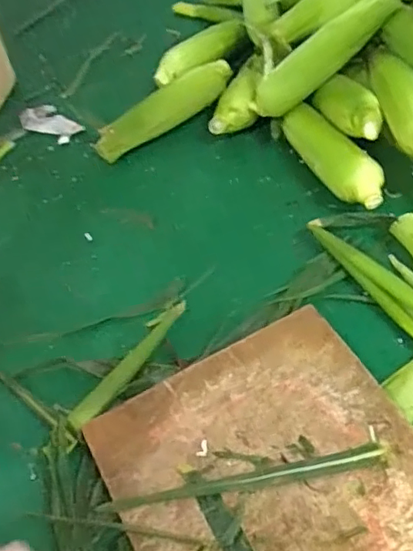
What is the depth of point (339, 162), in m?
0.720
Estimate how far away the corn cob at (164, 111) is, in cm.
83.7
